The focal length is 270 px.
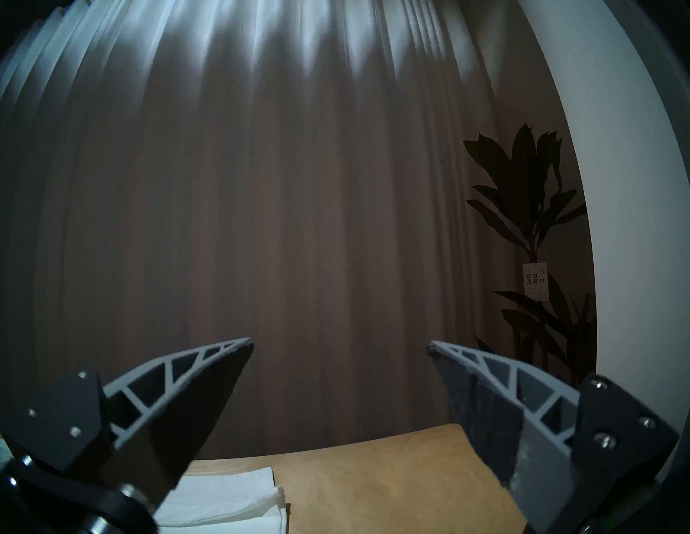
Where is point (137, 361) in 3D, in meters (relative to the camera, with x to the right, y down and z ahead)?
(-0.666, 0.307, 0.778)

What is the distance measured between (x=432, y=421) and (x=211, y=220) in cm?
108.1

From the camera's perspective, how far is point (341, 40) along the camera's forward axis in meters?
1.10

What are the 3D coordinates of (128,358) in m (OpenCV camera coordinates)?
(-0.698, 0.298, 0.773)

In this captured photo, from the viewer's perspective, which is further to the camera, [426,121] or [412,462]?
[426,121]

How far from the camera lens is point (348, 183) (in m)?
1.01

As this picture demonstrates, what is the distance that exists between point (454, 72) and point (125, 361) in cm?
182.9

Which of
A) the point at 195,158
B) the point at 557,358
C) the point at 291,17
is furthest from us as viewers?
the point at 291,17

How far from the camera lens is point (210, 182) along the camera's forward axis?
0.90m

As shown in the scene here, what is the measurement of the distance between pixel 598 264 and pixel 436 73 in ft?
3.84

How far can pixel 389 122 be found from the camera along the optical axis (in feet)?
3.57

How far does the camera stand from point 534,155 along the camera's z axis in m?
0.82

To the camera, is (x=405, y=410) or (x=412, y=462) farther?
(x=405, y=410)

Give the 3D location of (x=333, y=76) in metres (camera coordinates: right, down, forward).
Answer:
(-0.047, -0.793, 1.055)

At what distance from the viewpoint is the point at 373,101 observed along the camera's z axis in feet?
3.54

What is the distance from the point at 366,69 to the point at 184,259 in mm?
1068

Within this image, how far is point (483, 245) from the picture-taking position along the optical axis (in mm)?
1111

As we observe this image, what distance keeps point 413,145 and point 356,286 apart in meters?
0.63

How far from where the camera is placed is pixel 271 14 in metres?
1.04

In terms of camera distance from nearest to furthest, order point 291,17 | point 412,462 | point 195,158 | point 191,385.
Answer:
point 191,385 < point 412,462 < point 195,158 < point 291,17

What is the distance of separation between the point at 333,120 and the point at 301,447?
1201 mm

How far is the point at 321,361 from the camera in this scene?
914 mm
